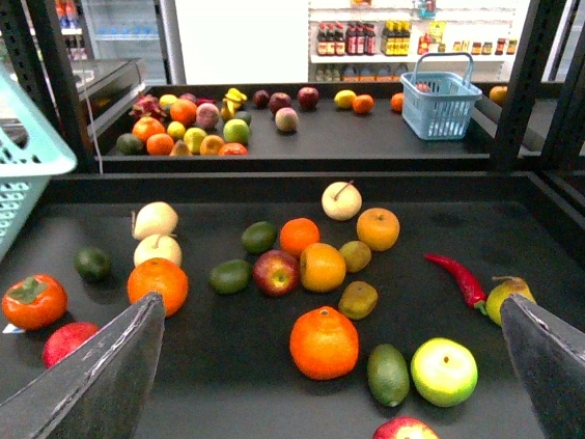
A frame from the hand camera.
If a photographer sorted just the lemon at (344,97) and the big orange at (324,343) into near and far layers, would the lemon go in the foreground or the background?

The background.

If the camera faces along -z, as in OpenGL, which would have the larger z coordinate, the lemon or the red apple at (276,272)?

The red apple.

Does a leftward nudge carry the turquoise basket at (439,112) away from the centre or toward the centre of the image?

Toward the centre.

